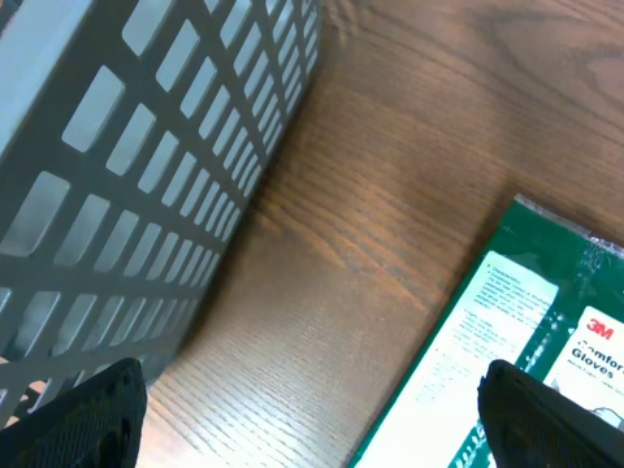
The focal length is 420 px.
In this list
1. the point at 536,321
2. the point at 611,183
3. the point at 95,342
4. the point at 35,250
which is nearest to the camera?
the point at 35,250

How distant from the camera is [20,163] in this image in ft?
0.368

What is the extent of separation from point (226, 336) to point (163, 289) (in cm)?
10.5

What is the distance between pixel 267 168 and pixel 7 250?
0.806ft

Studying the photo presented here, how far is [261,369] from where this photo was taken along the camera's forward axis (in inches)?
13.21

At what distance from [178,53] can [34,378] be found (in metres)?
0.141

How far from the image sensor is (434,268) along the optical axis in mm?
336

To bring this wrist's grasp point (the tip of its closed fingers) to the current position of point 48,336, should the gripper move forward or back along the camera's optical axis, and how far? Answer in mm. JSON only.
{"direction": "forward", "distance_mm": 69}

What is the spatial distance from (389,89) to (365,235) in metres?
0.135

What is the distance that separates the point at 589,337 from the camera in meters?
0.274

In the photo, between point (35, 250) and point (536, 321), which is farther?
point (536, 321)

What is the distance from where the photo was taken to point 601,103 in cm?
34.8

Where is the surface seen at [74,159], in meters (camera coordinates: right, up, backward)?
(-0.075, 0.024, -0.131)

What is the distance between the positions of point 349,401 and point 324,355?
0.039m

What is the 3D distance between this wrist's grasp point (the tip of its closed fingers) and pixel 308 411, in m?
0.251

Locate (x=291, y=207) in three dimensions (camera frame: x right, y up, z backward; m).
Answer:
(-0.017, 0.023, -0.361)

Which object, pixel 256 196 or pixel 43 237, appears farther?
pixel 256 196

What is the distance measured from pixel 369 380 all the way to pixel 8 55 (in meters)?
0.295

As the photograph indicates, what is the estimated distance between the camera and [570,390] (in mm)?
270

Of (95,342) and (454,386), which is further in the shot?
(454,386)

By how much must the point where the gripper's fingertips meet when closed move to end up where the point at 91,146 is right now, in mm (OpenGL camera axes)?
(-70, 63, -41)

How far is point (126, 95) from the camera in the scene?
14.0cm

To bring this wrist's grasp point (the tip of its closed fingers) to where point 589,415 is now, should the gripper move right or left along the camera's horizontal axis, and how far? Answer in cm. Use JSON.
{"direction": "right", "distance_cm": 4.6}

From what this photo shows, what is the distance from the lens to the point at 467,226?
1.114 ft

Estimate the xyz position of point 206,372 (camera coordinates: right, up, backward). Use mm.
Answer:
(-86, -112, -341)

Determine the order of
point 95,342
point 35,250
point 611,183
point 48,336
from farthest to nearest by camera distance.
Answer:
point 611,183 > point 95,342 > point 48,336 > point 35,250

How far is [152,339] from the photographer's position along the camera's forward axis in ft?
0.911
